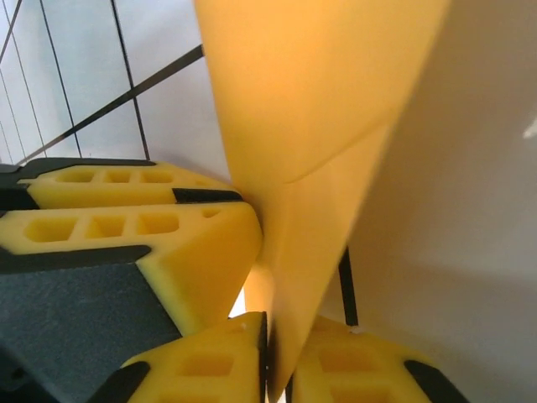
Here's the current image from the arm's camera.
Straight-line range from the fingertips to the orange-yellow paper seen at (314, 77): 6.6 centimeters.
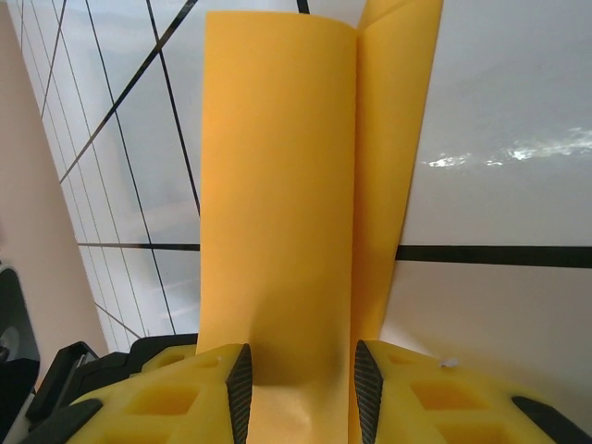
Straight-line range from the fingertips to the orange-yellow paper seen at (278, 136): 5.7 centimeters.
